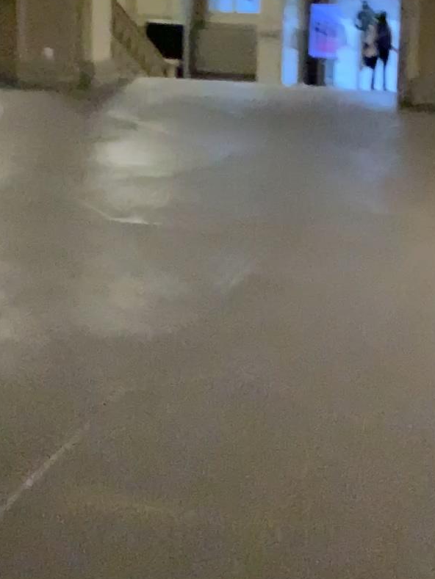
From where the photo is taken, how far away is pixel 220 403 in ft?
13.5

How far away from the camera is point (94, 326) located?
4825mm

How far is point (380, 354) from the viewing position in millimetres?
4604

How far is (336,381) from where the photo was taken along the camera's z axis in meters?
4.33

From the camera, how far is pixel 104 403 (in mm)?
4082
